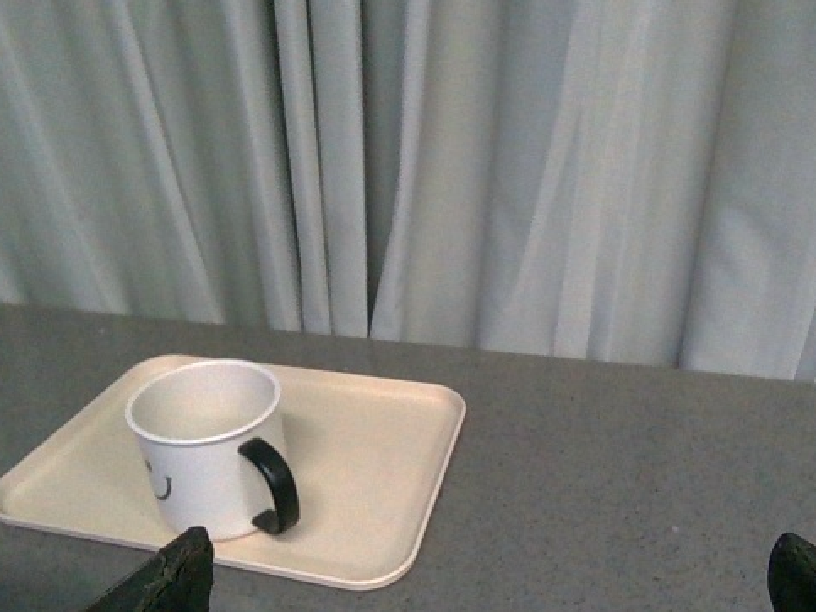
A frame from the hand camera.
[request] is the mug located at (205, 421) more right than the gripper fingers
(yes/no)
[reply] no
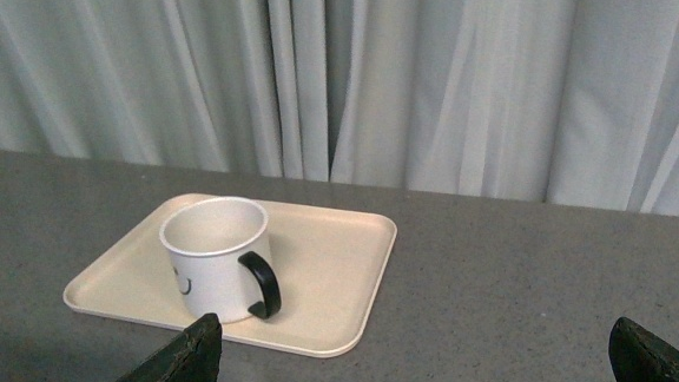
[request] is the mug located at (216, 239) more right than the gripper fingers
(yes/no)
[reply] no
